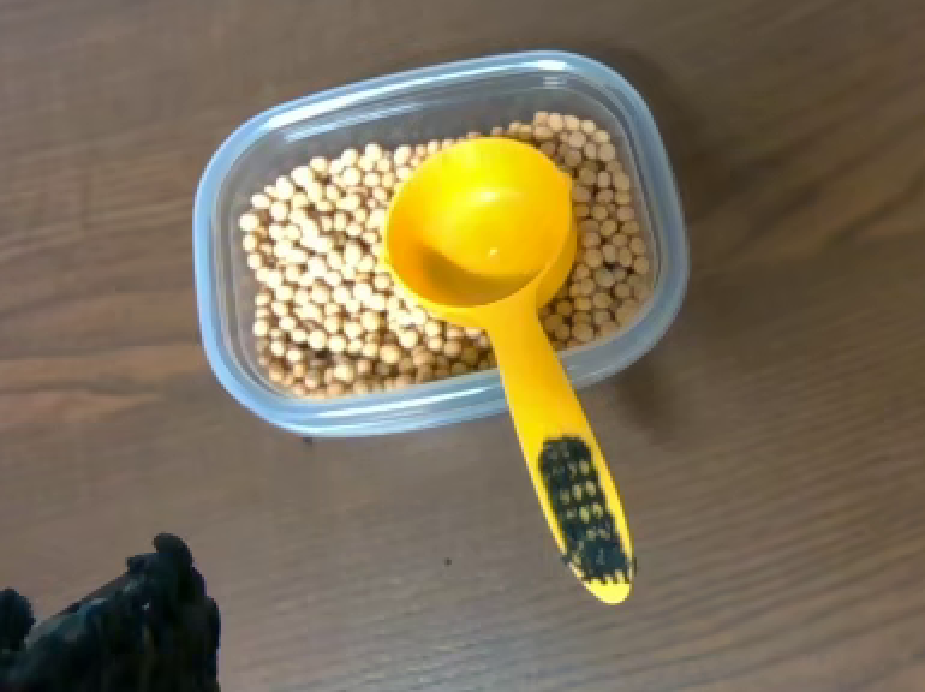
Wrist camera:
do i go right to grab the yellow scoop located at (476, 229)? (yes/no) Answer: No.
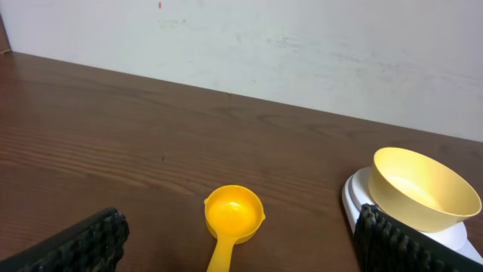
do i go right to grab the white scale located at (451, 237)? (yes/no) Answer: Yes.
